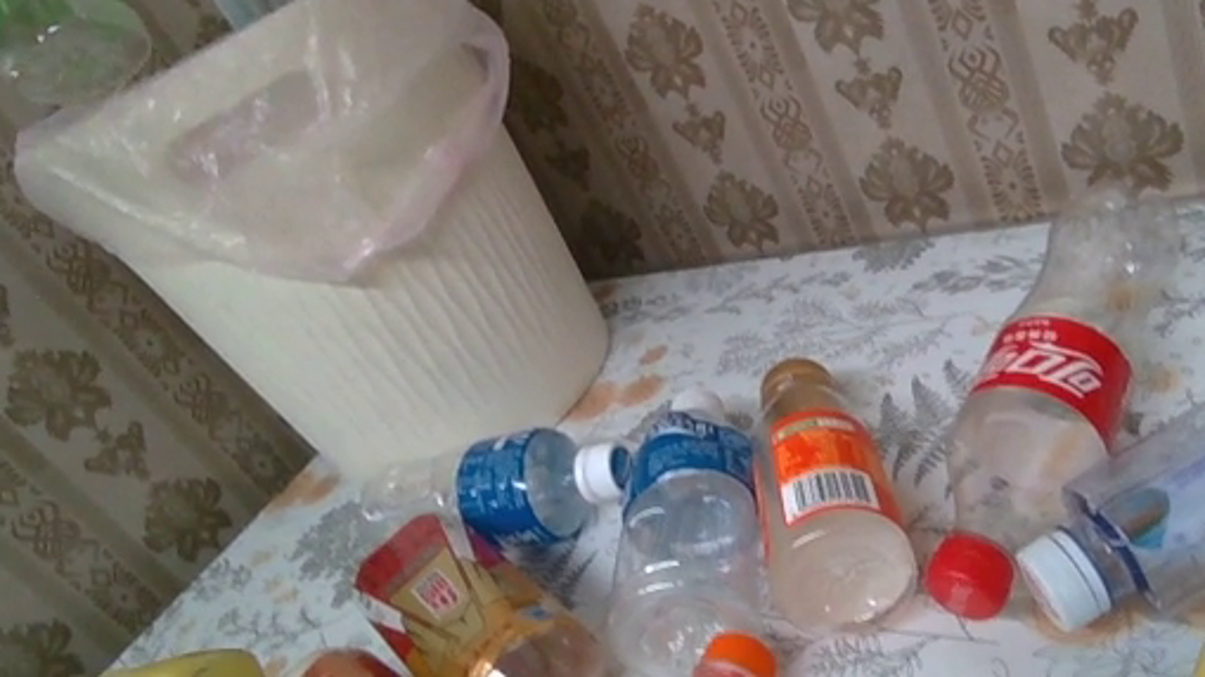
What does the white cap seen at [1068, 585] measure across, in cm?
Answer:
roughly 2.3 cm
So how far away from us is the red cap seen at [967, 578] in this picture, in cm?
Answer:
roughly 32.9 cm
How far should the jaws open to grab the red cap seen at [967, 578], in cm?
Answer:
roughly 2.9 cm
